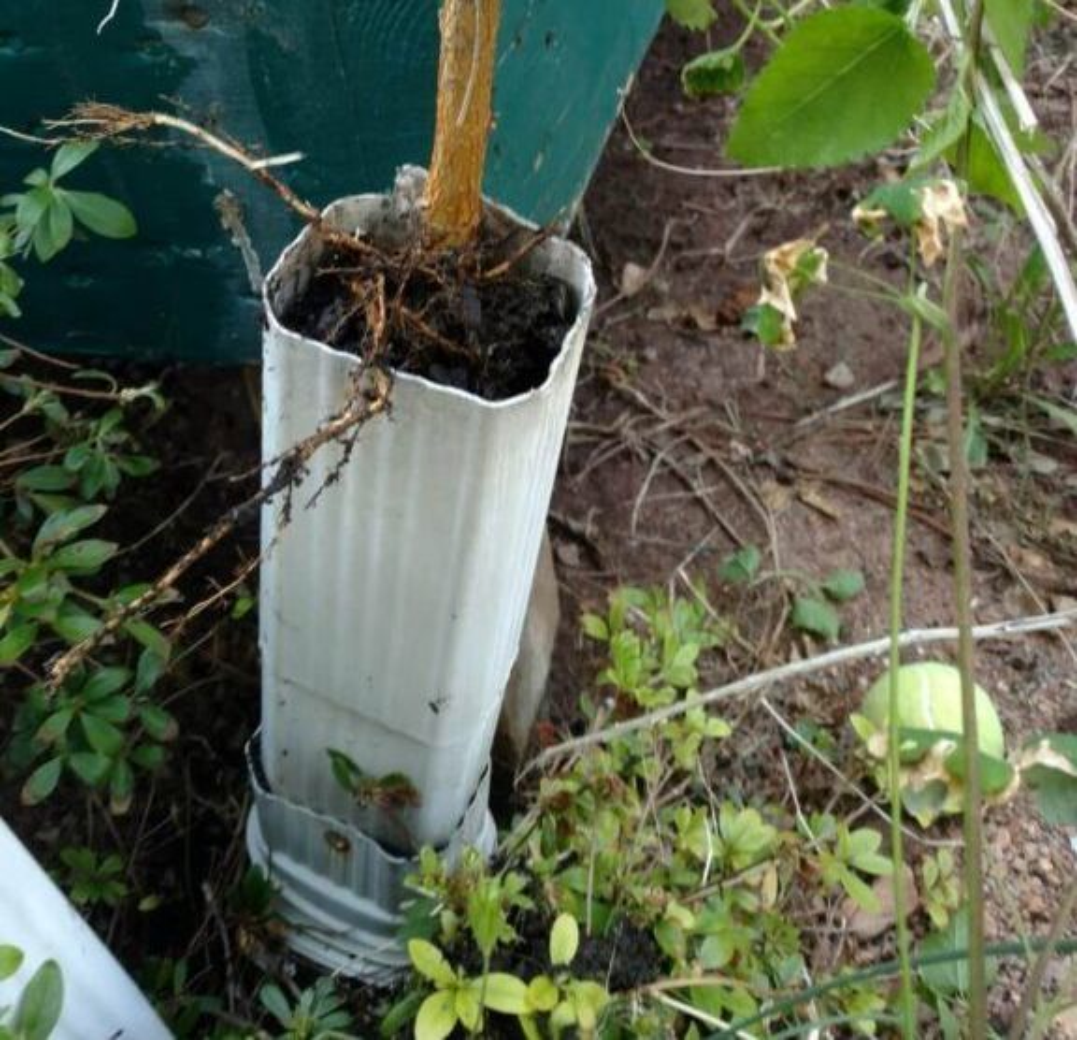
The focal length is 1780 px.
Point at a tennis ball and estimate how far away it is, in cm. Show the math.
Position in the image: (933, 704)
Opposite edges: (872, 685), (1001, 726)
Size in pixels = √((1001 - 872)² + (726 - 685)²) = 135 px
Real size ≈ 6.7 cm
Distance = focal length · real size / size in pixels = 1780 · 6.7 / 135 = 88.3 cm
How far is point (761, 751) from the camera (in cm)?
92.7
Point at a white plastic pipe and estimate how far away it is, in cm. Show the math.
Position in the image: (401, 560)
Opposite edges: (378, 835), (389, 206)
Size in pixels = √((389 - 378)² + (835 - 206)²) = 629 px
Real size ≈ 21.6 cm
Distance = focal length · real size / size in pixels = 1780 · 21.6 / 629 = 61.1 cm
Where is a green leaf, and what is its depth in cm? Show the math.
Position in the image: (834, 90)
Opposite edges: (730, 154), (919, 42)
Size in pixels = √((919 - 730)² + (154 - 42)²) = 220 px
Real size ≈ 7.3 cm
Distance = focal length · real size / size in pixels = 1780 · 7.3 / 220 = 59.1 cm
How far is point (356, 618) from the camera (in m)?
0.629
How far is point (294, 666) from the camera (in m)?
0.673
